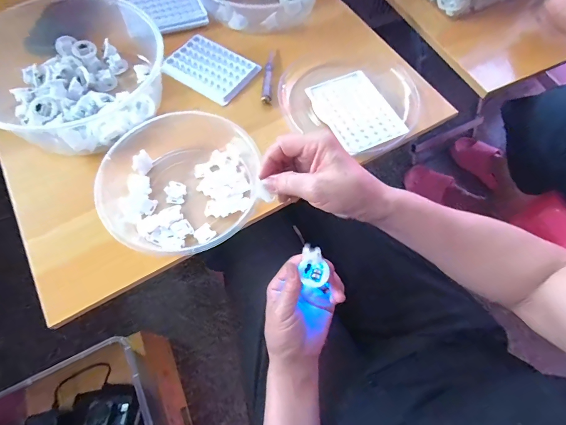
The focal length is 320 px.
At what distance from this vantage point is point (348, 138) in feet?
1.440

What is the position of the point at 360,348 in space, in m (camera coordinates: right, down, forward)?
(0.106, 0.185, 0.433)

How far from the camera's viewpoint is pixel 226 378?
82.0cm

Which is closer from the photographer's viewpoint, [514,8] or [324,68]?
[324,68]

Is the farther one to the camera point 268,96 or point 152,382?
point 152,382

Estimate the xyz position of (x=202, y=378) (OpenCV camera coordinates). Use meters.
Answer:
(-0.204, 0.424, 0.810)

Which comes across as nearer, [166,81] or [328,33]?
[166,81]

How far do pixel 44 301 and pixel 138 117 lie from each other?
0.251m

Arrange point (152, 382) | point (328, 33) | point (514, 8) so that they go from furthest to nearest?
point (514, 8) → point (152, 382) → point (328, 33)

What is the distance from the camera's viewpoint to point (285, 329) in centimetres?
33.8

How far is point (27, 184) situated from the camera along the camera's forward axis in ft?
1.290

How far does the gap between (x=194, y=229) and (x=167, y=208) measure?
0.150 feet

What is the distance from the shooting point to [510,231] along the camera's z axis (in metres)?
0.326

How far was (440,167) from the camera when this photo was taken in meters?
1.139

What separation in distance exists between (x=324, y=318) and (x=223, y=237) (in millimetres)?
153

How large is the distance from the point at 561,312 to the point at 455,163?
92.7 centimetres

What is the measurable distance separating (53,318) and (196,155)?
0.812ft

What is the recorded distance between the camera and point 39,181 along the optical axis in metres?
0.399

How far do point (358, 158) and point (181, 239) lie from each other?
0.837 ft

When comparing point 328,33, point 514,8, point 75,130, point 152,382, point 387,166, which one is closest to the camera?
point 75,130

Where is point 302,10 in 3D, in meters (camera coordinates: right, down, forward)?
(0.035, -0.362, 0.569)

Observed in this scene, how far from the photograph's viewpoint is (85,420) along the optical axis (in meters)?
0.567

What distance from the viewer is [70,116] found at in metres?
0.430
